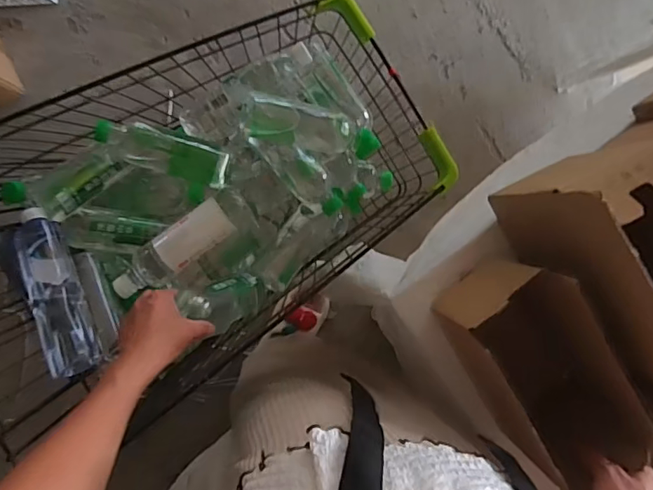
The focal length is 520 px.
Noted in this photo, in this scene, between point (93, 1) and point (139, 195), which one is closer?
point (139, 195)

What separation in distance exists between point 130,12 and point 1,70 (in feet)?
1.208

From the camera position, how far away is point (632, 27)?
1518mm

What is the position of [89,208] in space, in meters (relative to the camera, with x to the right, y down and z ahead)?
(-0.371, -0.057, 0.786)

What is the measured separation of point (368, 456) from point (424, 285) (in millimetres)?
326

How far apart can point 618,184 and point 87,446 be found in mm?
550

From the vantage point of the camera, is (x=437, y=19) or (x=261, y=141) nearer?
(x=261, y=141)

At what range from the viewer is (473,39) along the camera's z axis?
57.68 inches

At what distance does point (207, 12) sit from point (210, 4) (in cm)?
2.7

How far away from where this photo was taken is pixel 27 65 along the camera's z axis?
1.290 metres

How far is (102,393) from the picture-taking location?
1.562 ft

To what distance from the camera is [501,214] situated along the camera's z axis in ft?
2.277

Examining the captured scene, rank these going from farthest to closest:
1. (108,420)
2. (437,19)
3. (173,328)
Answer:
(437,19)
(173,328)
(108,420)

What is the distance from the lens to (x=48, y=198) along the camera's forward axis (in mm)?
741

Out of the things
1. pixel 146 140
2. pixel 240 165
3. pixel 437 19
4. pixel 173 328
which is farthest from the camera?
pixel 437 19

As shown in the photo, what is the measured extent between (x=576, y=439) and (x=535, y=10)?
4.253 feet

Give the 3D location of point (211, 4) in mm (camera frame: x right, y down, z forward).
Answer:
(-329, -683, 1408)

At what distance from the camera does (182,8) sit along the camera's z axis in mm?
1386

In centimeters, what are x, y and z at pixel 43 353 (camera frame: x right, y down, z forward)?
(-36.3, 13.7, 65.4)

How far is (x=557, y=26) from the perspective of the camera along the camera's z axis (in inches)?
59.25

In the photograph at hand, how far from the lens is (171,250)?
73.8cm

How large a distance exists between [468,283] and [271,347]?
0.712 metres
